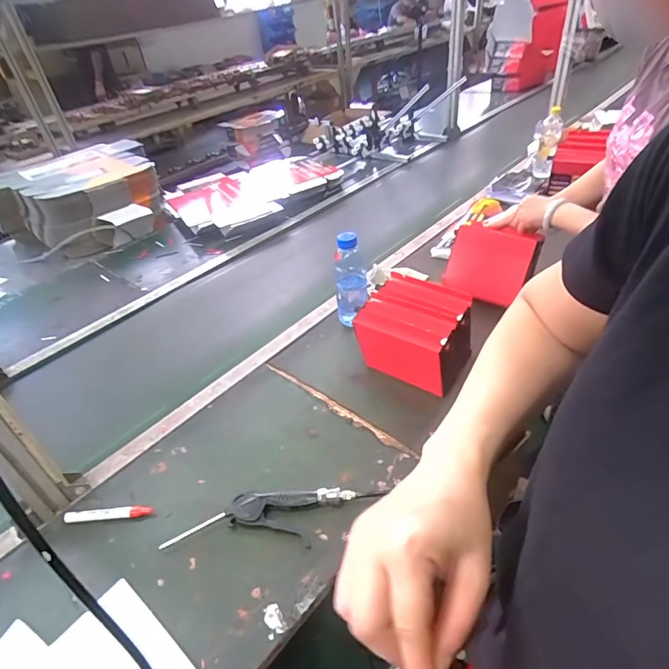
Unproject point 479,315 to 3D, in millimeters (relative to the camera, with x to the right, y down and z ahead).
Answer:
(298, -38, 887)

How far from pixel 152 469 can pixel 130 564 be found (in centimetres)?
15.1

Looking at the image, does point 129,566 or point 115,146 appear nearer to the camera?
point 129,566

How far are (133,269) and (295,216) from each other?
20.29 inches

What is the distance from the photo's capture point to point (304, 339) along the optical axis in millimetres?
922

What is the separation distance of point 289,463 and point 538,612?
0.517m

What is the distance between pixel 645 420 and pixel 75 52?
277.6cm

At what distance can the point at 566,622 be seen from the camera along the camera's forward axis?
0.192 m

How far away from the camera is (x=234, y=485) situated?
67.0 cm

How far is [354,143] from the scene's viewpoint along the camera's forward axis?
5.950 feet

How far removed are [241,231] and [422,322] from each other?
0.784 m

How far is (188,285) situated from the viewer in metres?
1.128

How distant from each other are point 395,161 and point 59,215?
3.856ft

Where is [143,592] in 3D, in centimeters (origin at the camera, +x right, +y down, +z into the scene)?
(-24.8, 33.7, 56.4)

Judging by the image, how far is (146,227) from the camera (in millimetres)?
1373

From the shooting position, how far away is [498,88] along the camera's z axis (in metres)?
2.107

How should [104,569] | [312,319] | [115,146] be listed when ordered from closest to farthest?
1. [104,569]
2. [312,319]
3. [115,146]

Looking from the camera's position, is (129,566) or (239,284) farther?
(239,284)

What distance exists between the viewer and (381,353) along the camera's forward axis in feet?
2.565

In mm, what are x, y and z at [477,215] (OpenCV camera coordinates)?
(400, -334, 1212)

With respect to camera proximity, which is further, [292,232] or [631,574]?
[292,232]

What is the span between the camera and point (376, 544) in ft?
0.834

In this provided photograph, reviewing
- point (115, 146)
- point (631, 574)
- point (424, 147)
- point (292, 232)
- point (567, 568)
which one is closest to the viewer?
point (631, 574)
